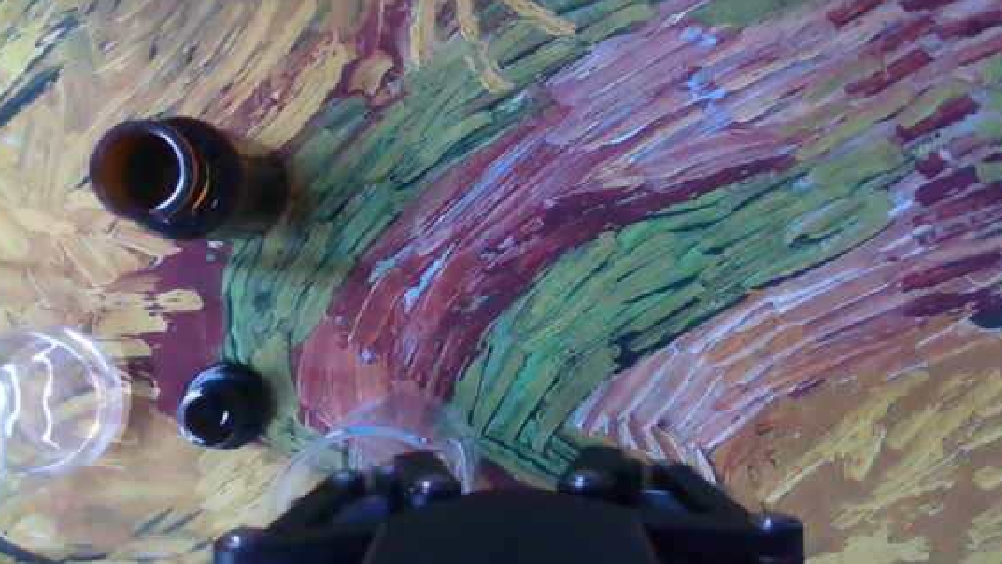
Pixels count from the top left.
Q: Width across the small black cap, please. [centimeters] Answer in a sentence.
A: I'd say 4.3 cm.
Q: Estimate the camera's range to the brown open bottle. [centimeters] Tell me briefly.
A: Around 33.9 cm.
Q: Depth estimate for the small black cap, please. [centimeters] Tell me briefly.
A: Looks like 40.9 cm.
